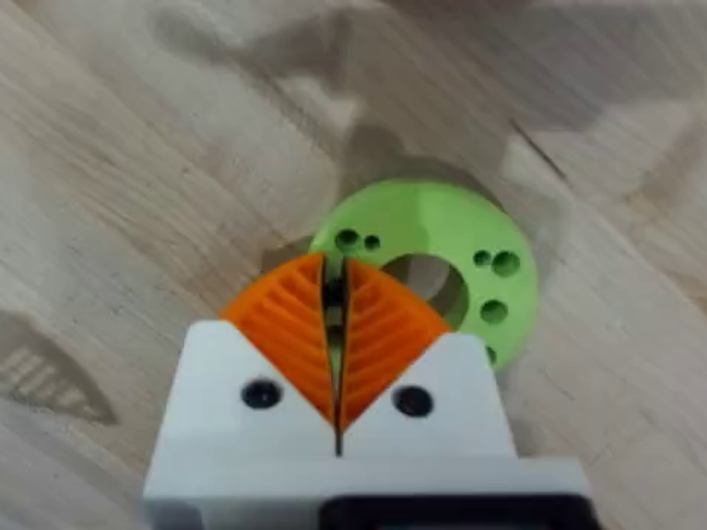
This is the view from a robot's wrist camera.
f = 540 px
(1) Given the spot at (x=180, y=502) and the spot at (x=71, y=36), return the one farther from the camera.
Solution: The spot at (x=71, y=36)
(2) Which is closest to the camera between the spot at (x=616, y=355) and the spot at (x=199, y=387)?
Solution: The spot at (x=199, y=387)
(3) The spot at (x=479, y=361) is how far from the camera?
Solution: Roughly 5.3 inches
